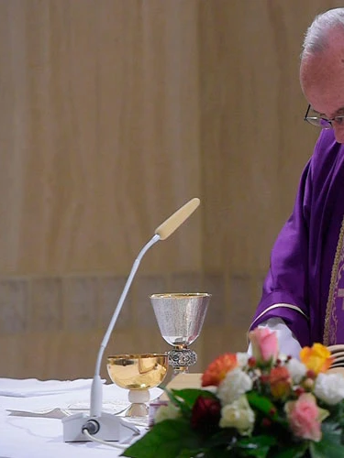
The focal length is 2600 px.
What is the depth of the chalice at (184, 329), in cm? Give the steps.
Endpoints: (175, 293), (175, 376)
Actual size ≈ 19.8 cm
Size in pixels = 376 - 293 = 83 px
Distance from the camera = focal length * actual size / size in pixels = 2600 * 19.8 / 83 = 620.2 cm
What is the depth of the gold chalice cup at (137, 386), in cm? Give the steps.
Endpoints: (139, 353), (139, 418)
Actual size ≈ 14.8 cm
Size in pixels = 418 - 353 = 65 px
Distance from the camera = focal length * actual size / size in pixels = 2600 * 14.8 / 65 = 592.0 cm
